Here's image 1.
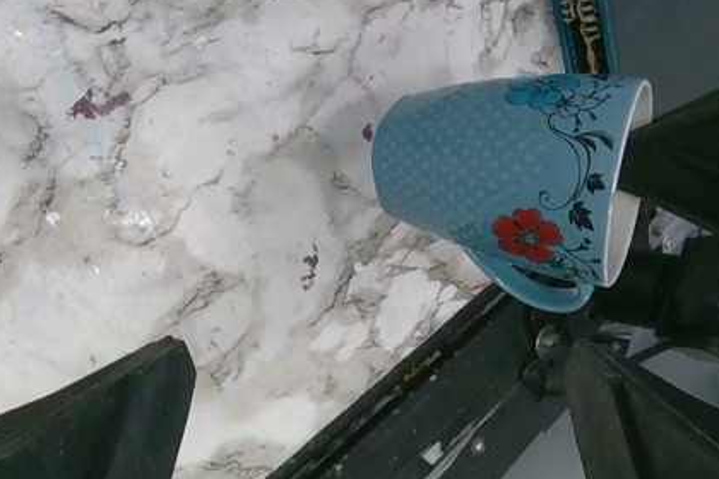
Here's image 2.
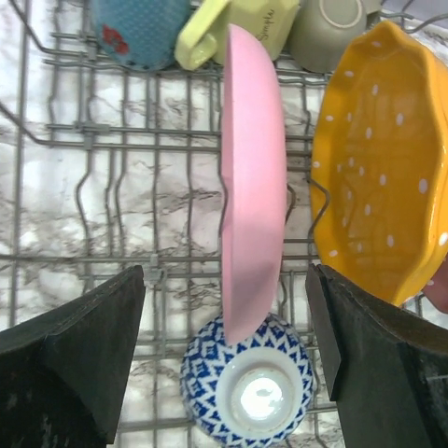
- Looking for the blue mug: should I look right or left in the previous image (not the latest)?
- right
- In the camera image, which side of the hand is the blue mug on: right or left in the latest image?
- left
